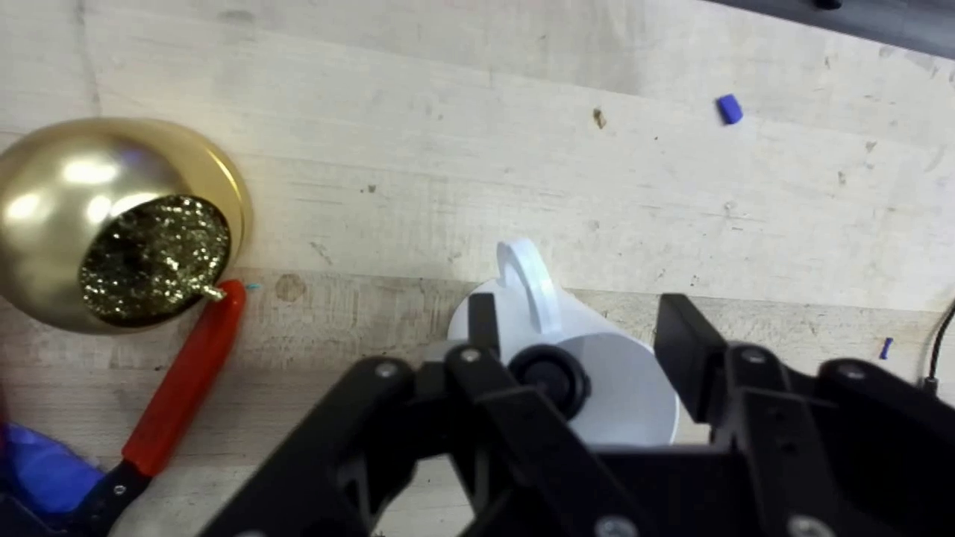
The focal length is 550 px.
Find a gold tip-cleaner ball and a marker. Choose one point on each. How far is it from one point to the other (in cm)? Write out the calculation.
Gold tip-cleaner ball: pixel (119, 224), depth: about 15.5 cm
Marker: pixel (547, 376), depth: about 15.8 cm
Difference in the image plane: about 12.9 cm
Depth difference = 15.8 - 15.5 = 0.3 cm
Straight-line distance = sqrt(difference in the image plane^2 + depth difference^2) = sqrt(12.9^2 + 0.3^2) = 12.9 cm
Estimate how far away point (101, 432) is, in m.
0.228
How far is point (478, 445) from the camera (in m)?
0.104
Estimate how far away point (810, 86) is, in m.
0.267
